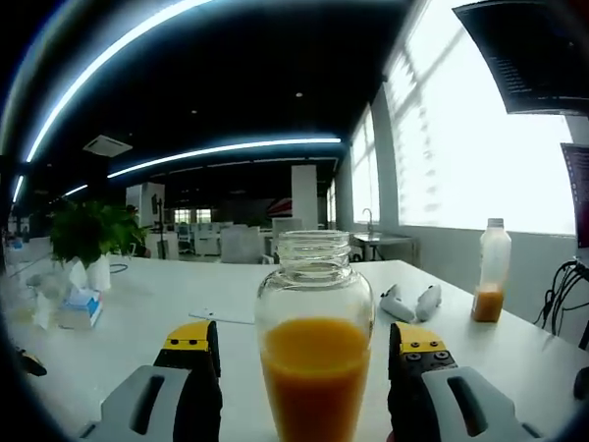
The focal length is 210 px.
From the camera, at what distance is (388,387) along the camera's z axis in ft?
0.59

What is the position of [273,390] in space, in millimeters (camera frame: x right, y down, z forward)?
(-14, 96, 89)

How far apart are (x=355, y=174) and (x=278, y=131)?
5.985 ft

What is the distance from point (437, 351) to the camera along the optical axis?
2.37 inches

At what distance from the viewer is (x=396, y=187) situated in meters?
2.07

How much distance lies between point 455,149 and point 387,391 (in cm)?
142.5

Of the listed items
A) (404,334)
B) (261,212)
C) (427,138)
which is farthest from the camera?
(261,212)

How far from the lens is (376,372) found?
216 millimetres

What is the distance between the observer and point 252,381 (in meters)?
0.21

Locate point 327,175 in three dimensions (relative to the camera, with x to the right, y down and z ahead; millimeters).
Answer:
(825, -1160, 5151)

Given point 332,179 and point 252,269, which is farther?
point 332,179

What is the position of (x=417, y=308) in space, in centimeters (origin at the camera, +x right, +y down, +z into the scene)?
(26.3, 19.0, 36.2)

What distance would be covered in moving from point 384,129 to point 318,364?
273.5 centimetres

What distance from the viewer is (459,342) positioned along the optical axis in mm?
225

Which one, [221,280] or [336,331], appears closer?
[336,331]

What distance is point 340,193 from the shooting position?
483.3 centimetres

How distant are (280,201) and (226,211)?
52.87 inches

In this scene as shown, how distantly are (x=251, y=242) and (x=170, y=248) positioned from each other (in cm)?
260.2

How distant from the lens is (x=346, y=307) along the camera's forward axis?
0.09 m

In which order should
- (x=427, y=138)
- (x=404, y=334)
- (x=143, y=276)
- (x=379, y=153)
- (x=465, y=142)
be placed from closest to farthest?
1. (x=404, y=334)
2. (x=143, y=276)
3. (x=465, y=142)
4. (x=427, y=138)
5. (x=379, y=153)

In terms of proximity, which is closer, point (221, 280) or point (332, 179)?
point (221, 280)

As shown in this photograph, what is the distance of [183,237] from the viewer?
4.53 metres
